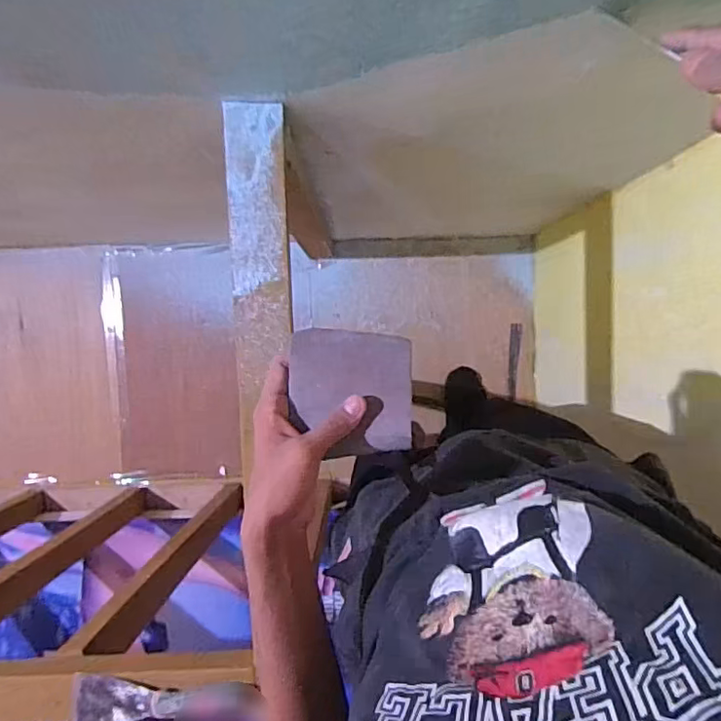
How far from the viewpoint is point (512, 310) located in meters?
1.508

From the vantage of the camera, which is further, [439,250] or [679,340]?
[439,250]

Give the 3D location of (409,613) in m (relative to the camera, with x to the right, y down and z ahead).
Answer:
(0.034, 0.175, 0.384)

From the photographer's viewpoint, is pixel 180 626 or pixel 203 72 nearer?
pixel 203 72

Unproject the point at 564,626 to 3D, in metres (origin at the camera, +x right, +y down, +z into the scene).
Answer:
(0.108, 0.141, 0.296)

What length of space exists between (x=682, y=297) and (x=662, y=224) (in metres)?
0.120

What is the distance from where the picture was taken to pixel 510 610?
1.081 ft

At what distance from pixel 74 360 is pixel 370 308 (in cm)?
83.0

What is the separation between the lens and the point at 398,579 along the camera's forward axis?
43.7 cm

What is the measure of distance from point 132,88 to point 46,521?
52.23 inches

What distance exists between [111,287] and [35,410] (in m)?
0.425

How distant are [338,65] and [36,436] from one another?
1.488 meters

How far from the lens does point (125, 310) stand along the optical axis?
152.9 cm

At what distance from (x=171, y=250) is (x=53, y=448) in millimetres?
670

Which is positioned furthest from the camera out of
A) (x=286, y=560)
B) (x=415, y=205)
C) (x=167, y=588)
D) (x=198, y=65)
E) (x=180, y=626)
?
(x=180, y=626)

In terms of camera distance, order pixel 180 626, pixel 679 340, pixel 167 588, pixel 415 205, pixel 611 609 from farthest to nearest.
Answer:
1. pixel 180 626
2. pixel 415 205
3. pixel 167 588
4. pixel 679 340
5. pixel 611 609

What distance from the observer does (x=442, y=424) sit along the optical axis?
1.493m

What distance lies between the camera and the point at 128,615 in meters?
0.828

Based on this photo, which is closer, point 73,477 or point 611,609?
point 611,609

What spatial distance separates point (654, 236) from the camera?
2.882ft

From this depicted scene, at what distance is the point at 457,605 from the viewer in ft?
1.174

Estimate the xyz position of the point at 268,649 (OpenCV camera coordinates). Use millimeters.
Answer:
(-70, 221, 420)

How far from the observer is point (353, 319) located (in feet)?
4.998
